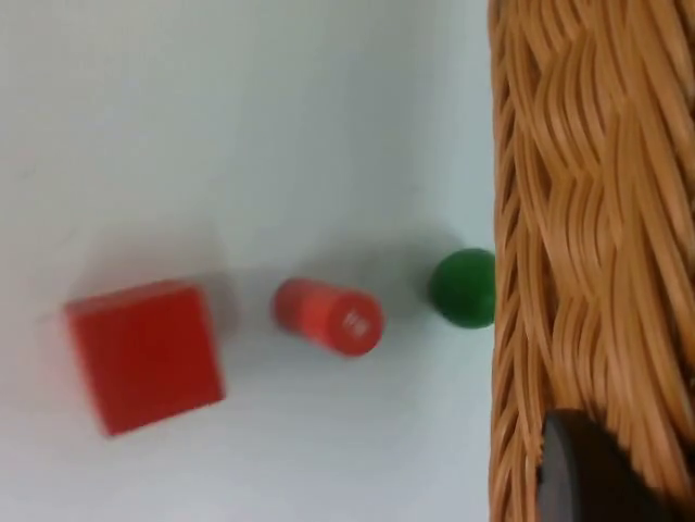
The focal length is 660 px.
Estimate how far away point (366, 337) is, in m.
0.280
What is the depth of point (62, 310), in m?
0.295
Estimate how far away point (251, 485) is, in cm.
33.8
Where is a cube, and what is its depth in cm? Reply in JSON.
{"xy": [142, 353], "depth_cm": 25.6}
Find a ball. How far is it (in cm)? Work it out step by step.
Location: (464, 286)
Opposite edges: (460, 250), (460, 326)
Size in the image = 326 - 250 = 76 px
True size ≈ 4.1 cm
Depth = focal length * true size / size in the image = 660 * 4.1 / 76 = 35.6 cm
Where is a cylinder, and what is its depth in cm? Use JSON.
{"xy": [327, 315], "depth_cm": 27.8}
